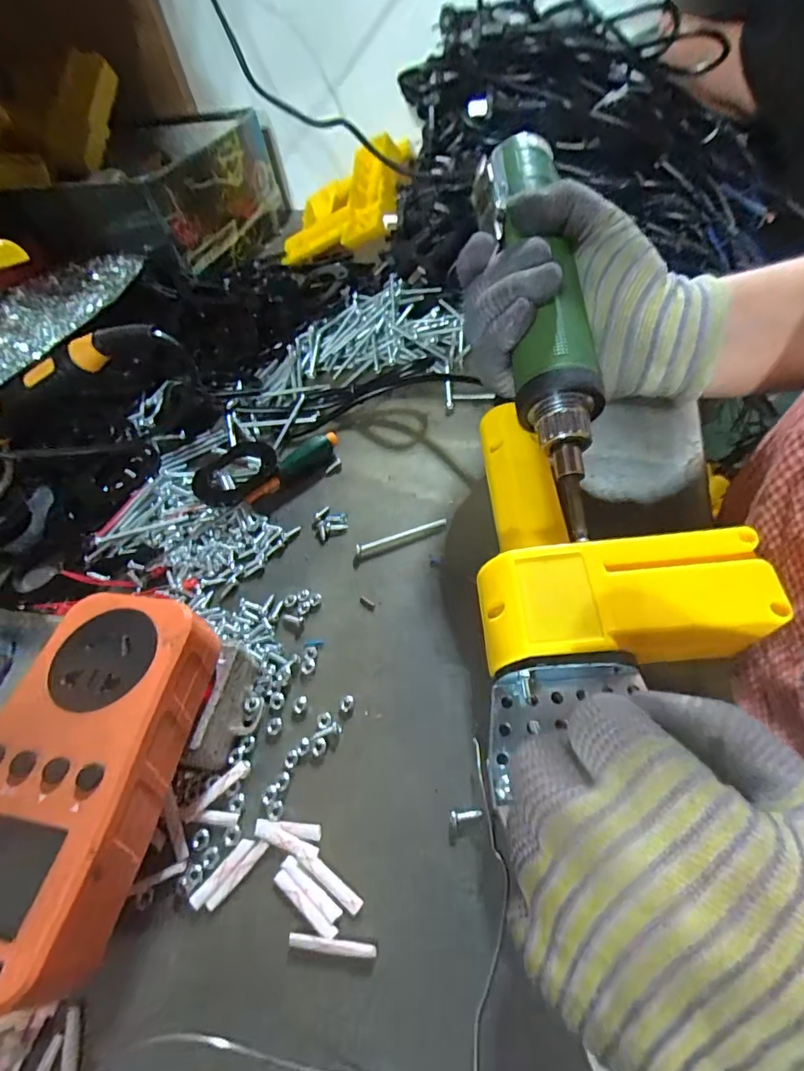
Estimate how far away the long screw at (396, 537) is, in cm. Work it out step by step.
Opposite edges: (356, 552), (446, 524)
Physical size: about 5.6 cm
Size in pixels = sqrt((446 - 356)^2 + (552 - 524)^2) = 94 px
Focal length: about 490 px
Depth = focal length * physical size / size in pixels = 490 * 5.6 / 94 = 29.2 cm
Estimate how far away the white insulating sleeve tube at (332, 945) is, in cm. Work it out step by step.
Opposite edges: (288, 941), (377, 953)
Physical size: about 3.2 cm
Size in pixels = sqrt((377 - 288)^2 + (953 - 941)^2) = 90 px
Depth = focal length * physical size / size in pixels = 490 * 3.2 / 90 = 17.4 cm
